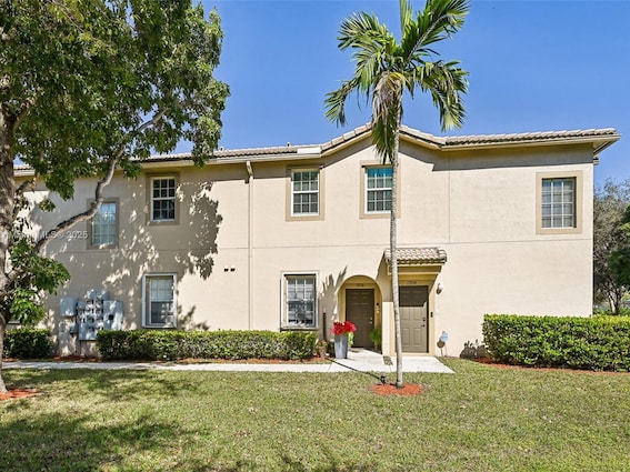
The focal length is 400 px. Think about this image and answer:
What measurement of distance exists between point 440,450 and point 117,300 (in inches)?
474

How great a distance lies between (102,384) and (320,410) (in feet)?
18.3

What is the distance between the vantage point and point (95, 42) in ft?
22.6

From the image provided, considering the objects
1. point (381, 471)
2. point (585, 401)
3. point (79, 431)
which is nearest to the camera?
point (381, 471)

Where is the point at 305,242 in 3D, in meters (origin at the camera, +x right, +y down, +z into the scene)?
(-0.34, 0.22, 13.41)

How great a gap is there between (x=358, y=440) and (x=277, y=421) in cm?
150

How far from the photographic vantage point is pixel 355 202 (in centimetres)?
1324

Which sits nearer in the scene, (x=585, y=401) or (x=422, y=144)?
(x=585, y=401)

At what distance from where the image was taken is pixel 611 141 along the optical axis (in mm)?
11760

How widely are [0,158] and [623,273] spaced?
25.5 m

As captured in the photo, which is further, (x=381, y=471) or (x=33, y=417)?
(x=33, y=417)

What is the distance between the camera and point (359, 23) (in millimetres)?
8640

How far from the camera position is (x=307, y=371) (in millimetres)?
10757

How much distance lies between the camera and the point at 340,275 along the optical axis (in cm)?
1322

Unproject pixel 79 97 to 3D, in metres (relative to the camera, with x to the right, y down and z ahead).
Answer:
(-4.45, -2.62, 7.41)

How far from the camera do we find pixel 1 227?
28.3ft

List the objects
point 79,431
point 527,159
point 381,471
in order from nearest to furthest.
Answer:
point 381,471, point 79,431, point 527,159

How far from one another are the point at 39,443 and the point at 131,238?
9195mm

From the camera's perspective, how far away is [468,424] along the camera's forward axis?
6727 mm

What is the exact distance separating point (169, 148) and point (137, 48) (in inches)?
124

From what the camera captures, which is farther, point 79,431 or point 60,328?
point 60,328

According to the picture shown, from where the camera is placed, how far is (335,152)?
13320mm

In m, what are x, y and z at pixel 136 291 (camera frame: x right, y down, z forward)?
(-6.34, 1.97, 13.96)
